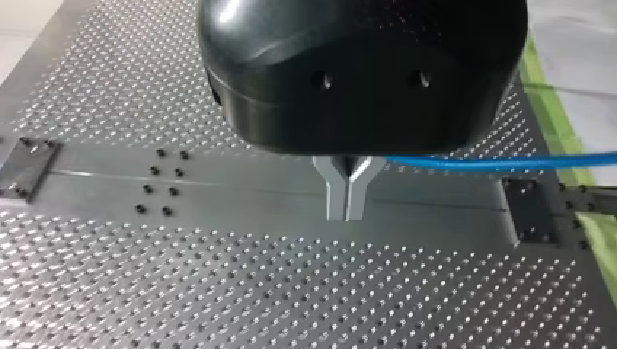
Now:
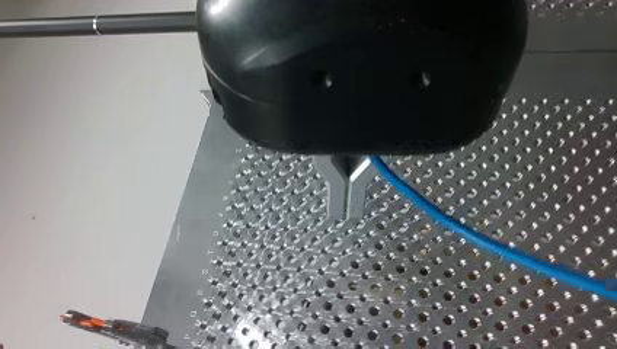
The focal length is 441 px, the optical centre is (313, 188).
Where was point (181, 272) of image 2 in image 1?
out of view
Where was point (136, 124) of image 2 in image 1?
out of view
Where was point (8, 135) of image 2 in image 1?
out of view
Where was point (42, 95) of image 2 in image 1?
out of view
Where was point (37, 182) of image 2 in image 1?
out of view
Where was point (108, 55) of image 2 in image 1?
out of view
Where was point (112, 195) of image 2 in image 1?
out of view
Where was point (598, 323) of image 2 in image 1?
out of view
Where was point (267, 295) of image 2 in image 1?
out of view
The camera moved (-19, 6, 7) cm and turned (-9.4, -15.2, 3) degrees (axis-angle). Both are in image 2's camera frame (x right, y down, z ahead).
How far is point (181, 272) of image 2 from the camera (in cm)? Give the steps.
Same point in image 1: out of view, so can't triangulate
Estimated depth ≈ 42.6 cm
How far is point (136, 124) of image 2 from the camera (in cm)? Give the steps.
Same point in image 1: out of view, so can't triangulate
Estimated depth ≈ 138.5 cm
